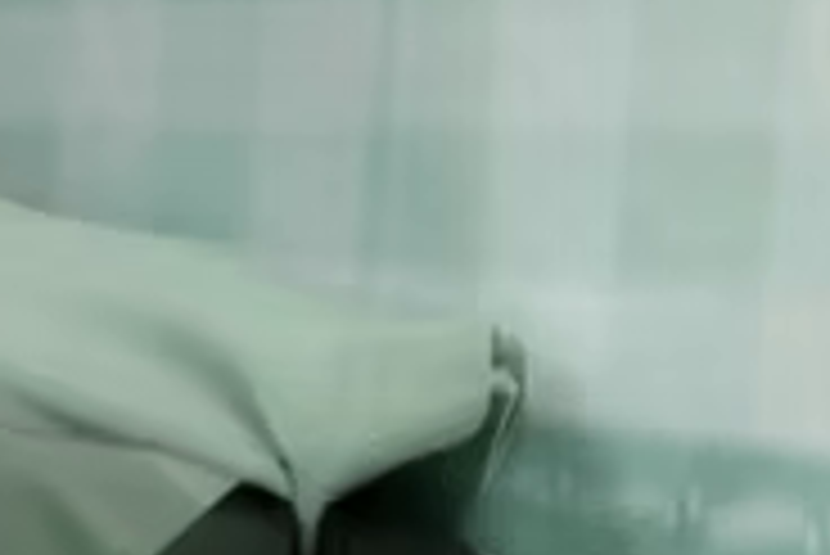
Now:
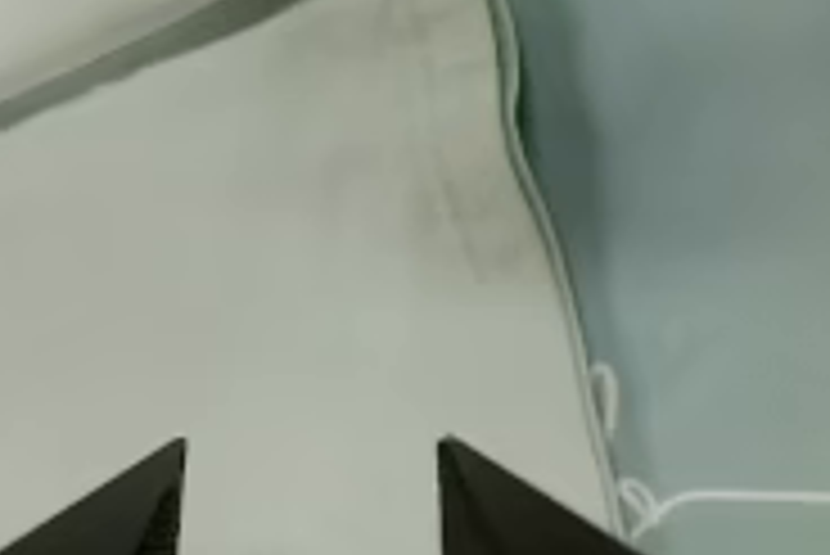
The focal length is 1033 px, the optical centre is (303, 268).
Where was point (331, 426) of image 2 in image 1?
out of view
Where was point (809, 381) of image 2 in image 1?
out of view
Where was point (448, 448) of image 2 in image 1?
on the gripper
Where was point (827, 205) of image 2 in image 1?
out of view
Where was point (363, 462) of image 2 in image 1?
out of view
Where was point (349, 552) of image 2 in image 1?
out of view
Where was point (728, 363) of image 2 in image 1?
out of view
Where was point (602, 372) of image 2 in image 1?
out of view
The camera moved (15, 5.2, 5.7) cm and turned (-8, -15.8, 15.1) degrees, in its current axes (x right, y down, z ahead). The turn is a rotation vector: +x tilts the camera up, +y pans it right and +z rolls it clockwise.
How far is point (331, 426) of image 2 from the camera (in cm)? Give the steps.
In image 1: out of view, so can't triangulate
Depth by eye ≈ 26.1 cm
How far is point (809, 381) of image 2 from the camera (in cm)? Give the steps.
In image 1: out of view, so can't triangulate
Depth by eye ≈ 18.5 cm
